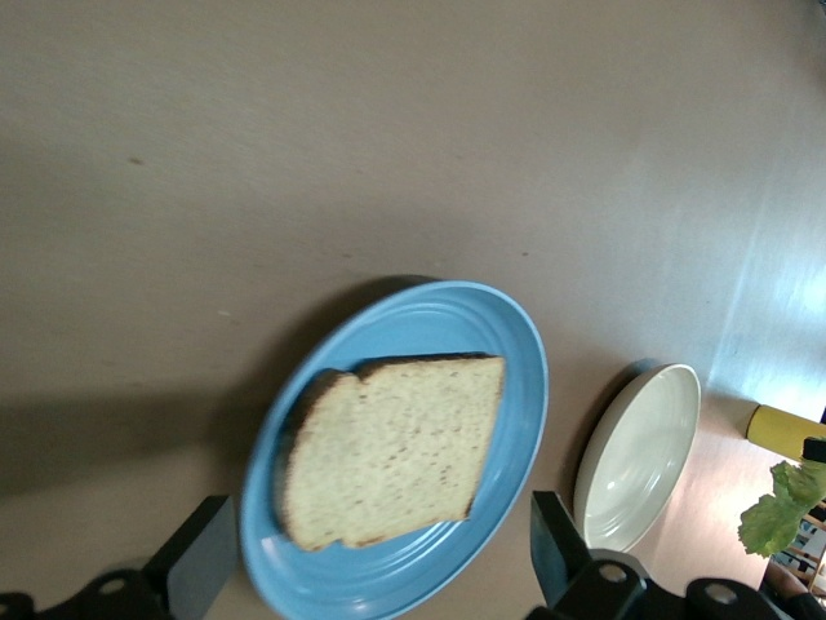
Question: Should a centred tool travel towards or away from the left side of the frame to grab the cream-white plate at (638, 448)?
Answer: away from

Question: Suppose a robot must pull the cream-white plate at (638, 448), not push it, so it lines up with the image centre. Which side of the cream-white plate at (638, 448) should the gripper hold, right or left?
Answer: left

